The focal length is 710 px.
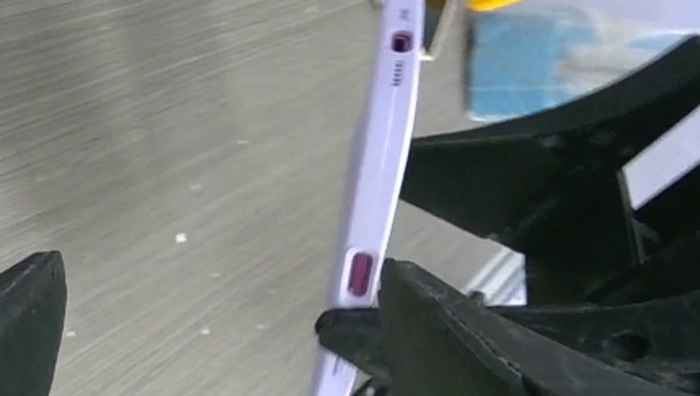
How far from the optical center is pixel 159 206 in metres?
0.361

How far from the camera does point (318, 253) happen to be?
491 millimetres

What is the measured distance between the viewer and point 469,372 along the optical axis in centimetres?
9.8

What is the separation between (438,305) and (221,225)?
304 millimetres

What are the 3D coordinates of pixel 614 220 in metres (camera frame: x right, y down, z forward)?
(0.087, 0.007, 0.255)

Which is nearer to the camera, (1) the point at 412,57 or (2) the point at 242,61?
(1) the point at 412,57

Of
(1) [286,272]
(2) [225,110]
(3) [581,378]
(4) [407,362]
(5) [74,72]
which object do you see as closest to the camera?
(3) [581,378]

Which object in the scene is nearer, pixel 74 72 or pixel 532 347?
pixel 532 347

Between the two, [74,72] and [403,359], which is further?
[74,72]

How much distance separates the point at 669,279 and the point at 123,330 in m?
0.250

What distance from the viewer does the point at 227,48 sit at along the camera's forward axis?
391 mm

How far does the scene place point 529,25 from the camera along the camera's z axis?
62.2 cm

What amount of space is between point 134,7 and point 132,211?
0.102m

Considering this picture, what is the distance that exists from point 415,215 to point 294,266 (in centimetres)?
16.3

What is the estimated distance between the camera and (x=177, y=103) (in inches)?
14.33

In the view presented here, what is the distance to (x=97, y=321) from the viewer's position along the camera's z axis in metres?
0.337

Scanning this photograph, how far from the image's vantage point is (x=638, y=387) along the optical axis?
85mm

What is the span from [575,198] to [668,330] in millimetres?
93

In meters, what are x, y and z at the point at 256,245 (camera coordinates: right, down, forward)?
(-0.059, 0.029, 0.435)

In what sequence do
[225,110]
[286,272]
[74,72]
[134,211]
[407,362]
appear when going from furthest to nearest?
[286,272] → [225,110] → [134,211] → [74,72] → [407,362]

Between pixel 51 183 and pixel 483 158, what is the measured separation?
0.187 metres

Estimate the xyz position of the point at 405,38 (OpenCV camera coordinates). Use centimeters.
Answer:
(1.4, -4.4, 19.6)

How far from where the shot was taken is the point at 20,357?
11.2cm
